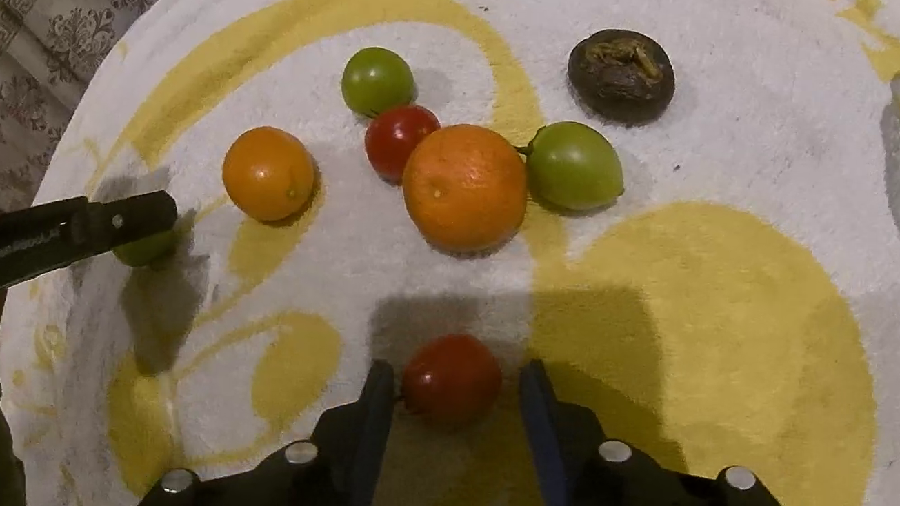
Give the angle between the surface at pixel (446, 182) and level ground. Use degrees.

22°

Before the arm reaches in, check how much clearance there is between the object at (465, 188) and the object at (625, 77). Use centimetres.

3.9 cm

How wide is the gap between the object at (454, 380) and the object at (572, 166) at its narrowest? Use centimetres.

4.8 cm

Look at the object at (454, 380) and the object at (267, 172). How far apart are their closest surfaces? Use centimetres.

7.7 cm

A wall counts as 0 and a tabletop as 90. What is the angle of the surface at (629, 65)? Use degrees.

65°

